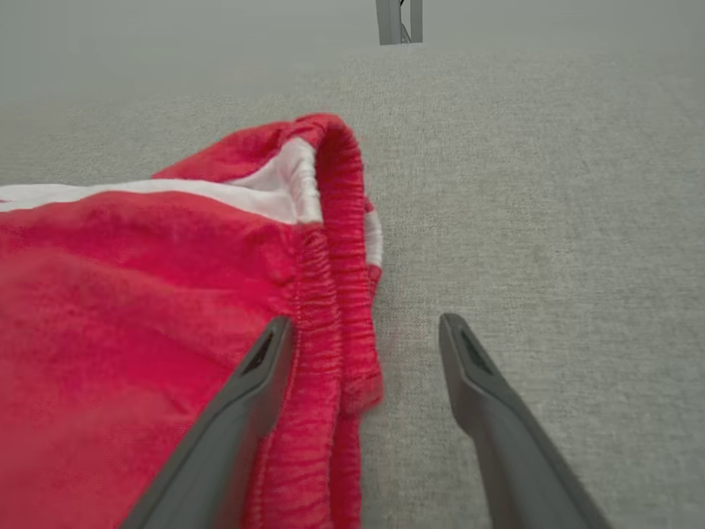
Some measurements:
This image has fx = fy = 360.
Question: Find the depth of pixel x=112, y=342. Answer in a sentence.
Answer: It's about 12.4 cm away.

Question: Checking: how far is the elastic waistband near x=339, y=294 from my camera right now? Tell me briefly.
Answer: 11.5 cm from the camera.

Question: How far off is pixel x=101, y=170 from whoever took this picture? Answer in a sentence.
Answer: It's about 22.3 cm away.

